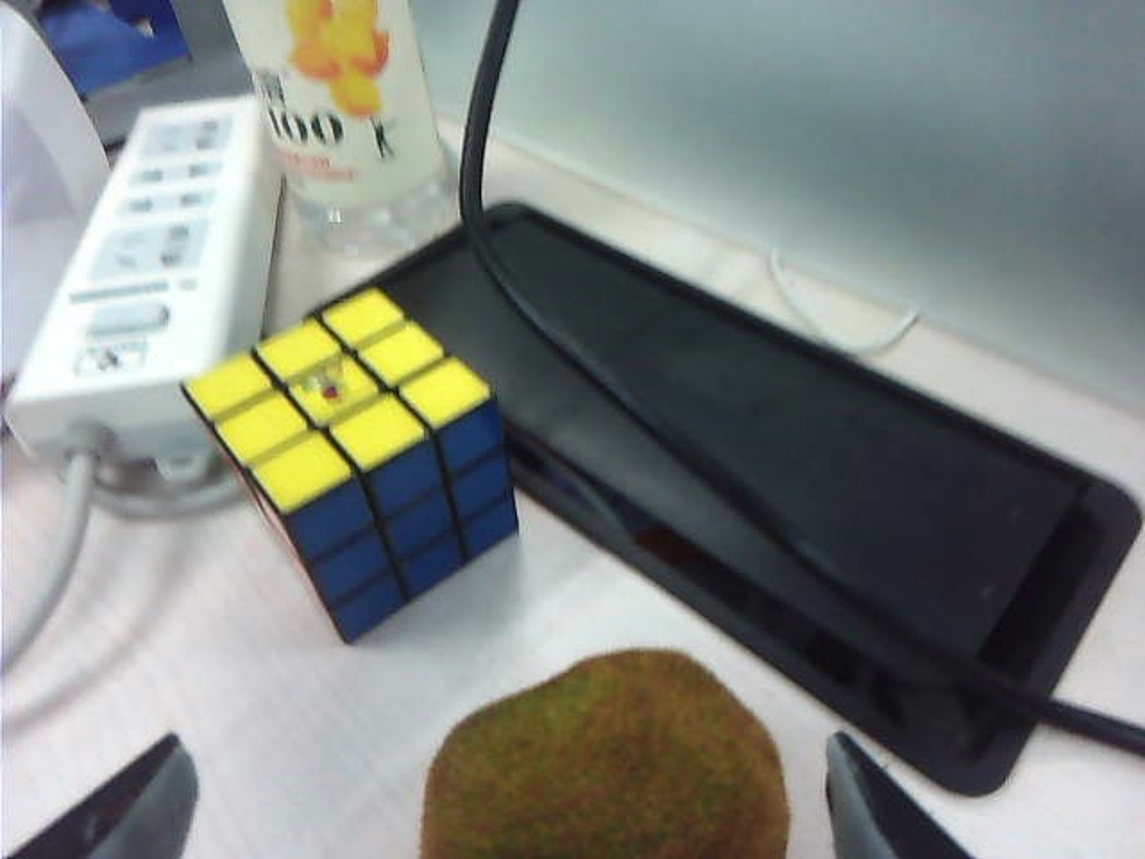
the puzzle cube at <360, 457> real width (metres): 0.057
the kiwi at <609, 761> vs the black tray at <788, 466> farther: black tray
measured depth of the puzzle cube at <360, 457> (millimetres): 182
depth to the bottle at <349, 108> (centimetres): 28.5
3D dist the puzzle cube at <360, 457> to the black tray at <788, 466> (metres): 0.124
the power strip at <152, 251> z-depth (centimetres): 26.8
